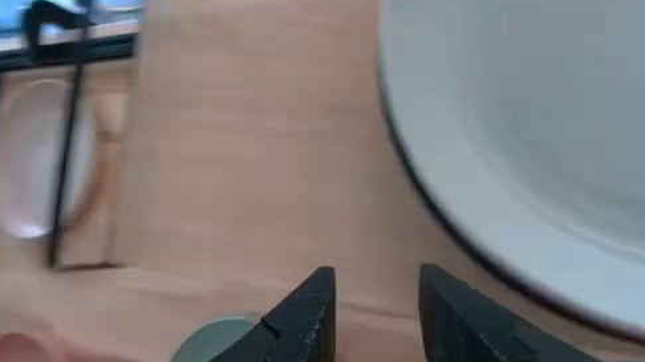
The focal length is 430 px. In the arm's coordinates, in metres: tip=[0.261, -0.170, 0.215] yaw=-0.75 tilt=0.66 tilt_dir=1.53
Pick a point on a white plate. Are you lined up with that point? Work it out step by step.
White plate: pixel (570, 74)
Going straight down, the gripper lands at: (446, 276)
Gap right in the picture ≈ 0.048 m
Gap up in the picture ≈ 0.068 m
Picture right, in the arm's axes = (cos(yaw), sin(yaw)) = (cos(-0.75), sin(-0.75)) = (0.732, -0.682)
Picture up, in the arm's axes = (-sin(yaw), cos(yaw)) = (0.682, 0.732)
Move = gap right · picture right + gap up · picture up = 0.048 · (0.732, -0.682) + 0.068 · (0.682, 0.732) = (0.082, 0.017) m
Goal = tip + move = (0.261, -0.170) + (0.082, 0.017) = (0.343, -0.153) m
Length of the move = √(0.082² + 0.017²) = 0.084 m
Lined up (within 0.02 m)? 0.084 ≥ 0.02, so no
